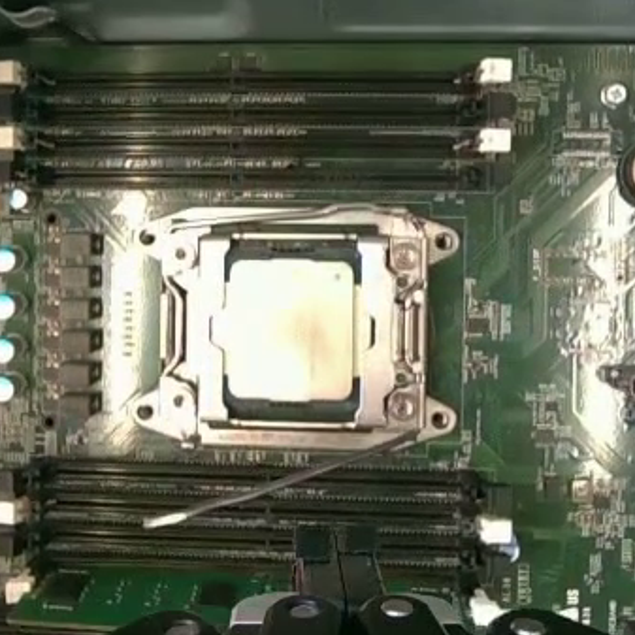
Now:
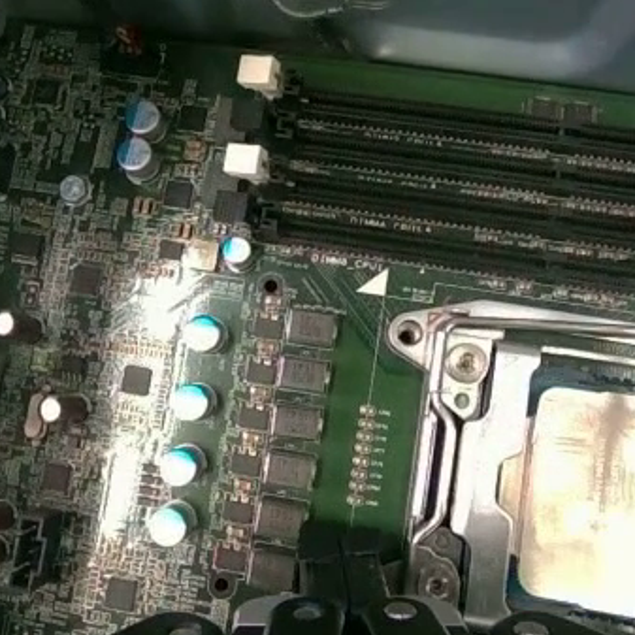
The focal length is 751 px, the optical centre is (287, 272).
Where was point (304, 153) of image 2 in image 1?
[59, 121]
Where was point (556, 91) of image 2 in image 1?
[233, 47]
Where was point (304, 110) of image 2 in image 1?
[52, 90]
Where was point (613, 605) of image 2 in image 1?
[291, 396]
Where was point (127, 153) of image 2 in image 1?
out of view
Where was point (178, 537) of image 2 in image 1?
[9, 395]
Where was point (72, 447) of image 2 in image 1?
out of view
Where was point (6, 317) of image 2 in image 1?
out of view
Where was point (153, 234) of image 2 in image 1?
out of view
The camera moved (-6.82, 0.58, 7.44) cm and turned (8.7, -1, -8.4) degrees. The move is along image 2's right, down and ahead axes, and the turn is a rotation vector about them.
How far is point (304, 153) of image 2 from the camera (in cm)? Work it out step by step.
Match in image 1: (59, 121)
Lens distortion: small
With the camera's turn undone = (59, 121) rotated by (-8.7, 1, 8.4) degrees = (94, 207)
Disparity in x = 94 - 304 = -210 px
Pixels from centre = 94 - 287 = -193 px
Depth = (focal length * move right - pixels from centre * move ahead) / disparity = (751 * (-6.82) - (-193) * 7.44) / (-210) = (-5121.82 - (-1435.92)) / (-210) = -3685.9 / (-210) = 17.6 cm
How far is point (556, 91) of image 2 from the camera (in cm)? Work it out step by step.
Match in image 1: (233, 47)
Lens distortion: small
With the camera's turn undone = (233, 47) rotated by (-8.7, 1, 8.4) degrees = (272, 162)
Disparity in x = 272 - 556 = -284 px
Pixels from centre = 272 - 287 = -15 px
Depth = (focal length * move right - pixels from centre * move ahead) / disparity = (751 * (-6.82) - (-15) * 7.44) / (-284) = (-5121.82 - (-111.6)) / (-284) = -5010.22 / (-284) = 17.6 cm
